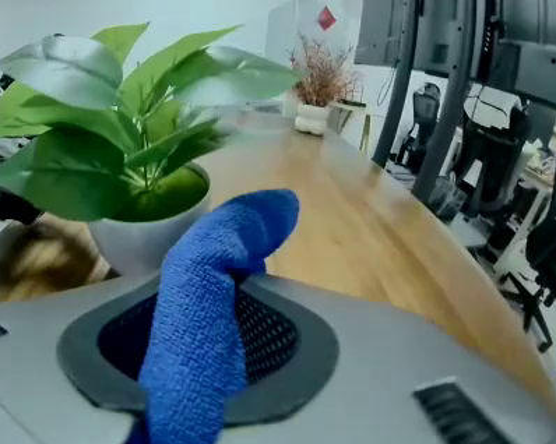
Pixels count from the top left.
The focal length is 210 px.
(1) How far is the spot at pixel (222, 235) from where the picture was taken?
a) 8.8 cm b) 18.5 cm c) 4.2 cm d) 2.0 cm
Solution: a
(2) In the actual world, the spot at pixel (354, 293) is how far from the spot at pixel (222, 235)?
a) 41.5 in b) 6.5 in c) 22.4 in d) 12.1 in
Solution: b
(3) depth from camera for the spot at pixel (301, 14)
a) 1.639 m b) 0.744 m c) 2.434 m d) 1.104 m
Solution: d
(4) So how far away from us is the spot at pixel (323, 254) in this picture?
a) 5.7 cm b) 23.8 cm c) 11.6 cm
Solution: b
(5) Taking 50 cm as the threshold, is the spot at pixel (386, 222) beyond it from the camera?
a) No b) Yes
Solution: a
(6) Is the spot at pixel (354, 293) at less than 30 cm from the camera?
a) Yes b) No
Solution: a
